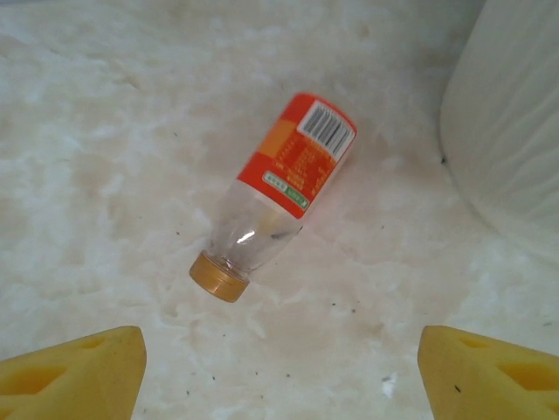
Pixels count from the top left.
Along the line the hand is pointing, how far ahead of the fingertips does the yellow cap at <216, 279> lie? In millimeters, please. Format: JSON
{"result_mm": 114}
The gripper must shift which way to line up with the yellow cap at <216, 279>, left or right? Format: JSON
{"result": "left"}
